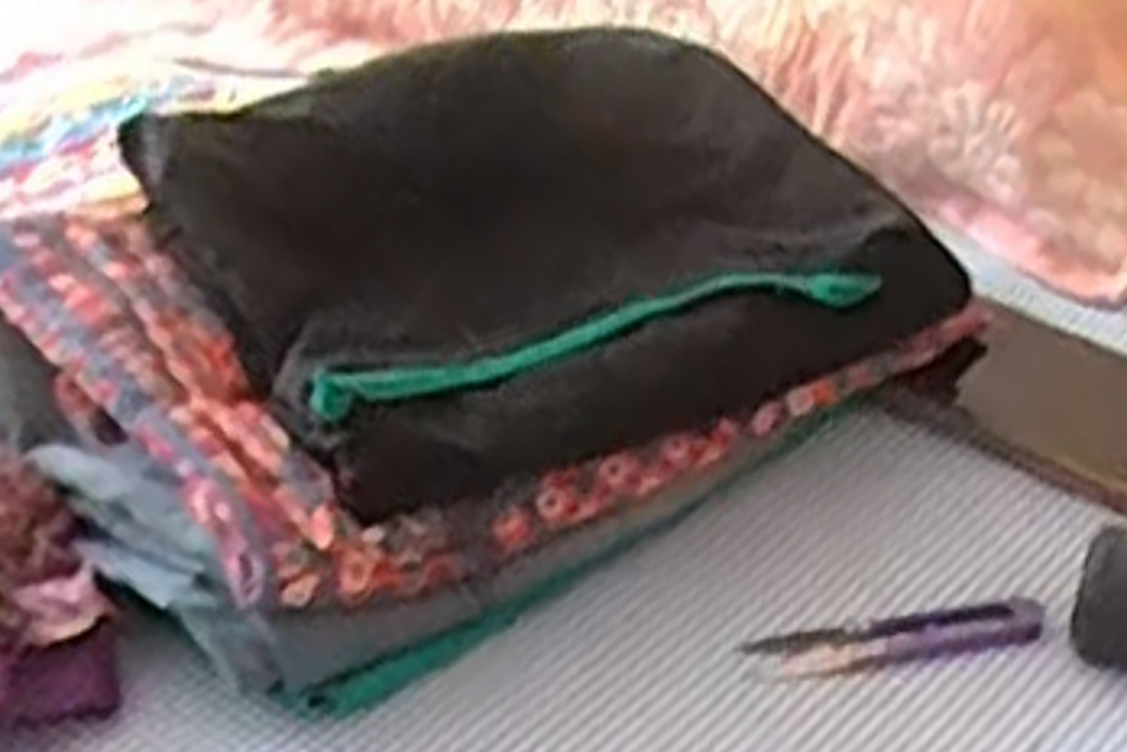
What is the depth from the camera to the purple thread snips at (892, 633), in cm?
62.5
